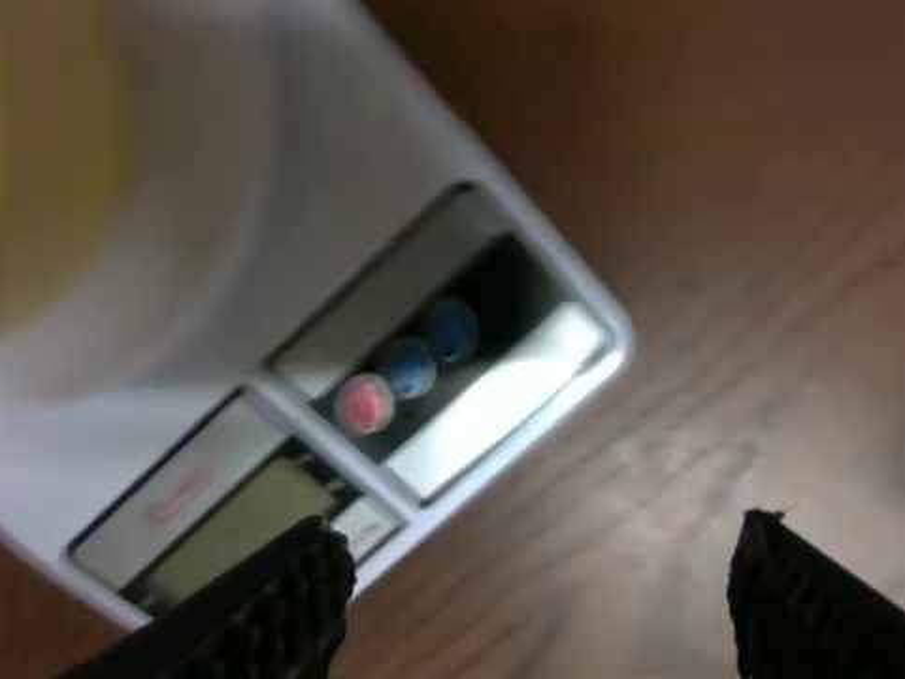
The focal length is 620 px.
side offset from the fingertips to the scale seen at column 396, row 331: 0.035 m to the left
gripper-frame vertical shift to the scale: 0.010 m up
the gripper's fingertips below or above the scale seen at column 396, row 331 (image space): below
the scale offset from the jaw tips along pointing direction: 0.062 m
